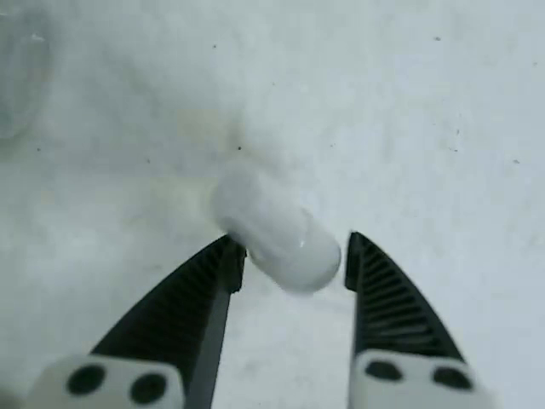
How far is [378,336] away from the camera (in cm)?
8.9

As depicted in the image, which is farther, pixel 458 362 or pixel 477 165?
pixel 477 165

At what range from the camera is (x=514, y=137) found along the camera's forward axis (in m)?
0.164

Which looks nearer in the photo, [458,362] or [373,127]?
[458,362]

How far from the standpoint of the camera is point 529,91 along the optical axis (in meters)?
0.160

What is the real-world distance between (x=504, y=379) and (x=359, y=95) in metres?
0.164

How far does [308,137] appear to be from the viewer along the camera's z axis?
15.1cm

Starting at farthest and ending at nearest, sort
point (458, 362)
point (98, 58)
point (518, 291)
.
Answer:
point (518, 291), point (98, 58), point (458, 362)

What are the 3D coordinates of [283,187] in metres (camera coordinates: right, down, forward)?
(0.001, -0.007, 0.155)

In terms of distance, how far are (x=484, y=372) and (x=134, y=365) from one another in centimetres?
18.4

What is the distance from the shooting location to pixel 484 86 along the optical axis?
15.7 cm

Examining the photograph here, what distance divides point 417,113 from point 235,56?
0.075 metres

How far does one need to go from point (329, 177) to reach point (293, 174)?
0.015 meters

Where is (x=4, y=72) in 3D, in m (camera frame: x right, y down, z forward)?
(-0.094, -0.045, 0.130)

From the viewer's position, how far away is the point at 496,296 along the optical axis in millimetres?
184

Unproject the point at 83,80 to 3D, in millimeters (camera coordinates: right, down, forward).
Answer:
(-69, -43, 134)

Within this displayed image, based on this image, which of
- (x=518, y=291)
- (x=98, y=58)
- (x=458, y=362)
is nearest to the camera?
(x=458, y=362)

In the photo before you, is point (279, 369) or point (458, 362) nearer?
point (458, 362)

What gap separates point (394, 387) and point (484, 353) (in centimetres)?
14.7

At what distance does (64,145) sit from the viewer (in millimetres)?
139

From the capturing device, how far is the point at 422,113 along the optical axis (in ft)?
0.510

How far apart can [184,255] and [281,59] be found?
8.5cm

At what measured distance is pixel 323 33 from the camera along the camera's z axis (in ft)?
0.467
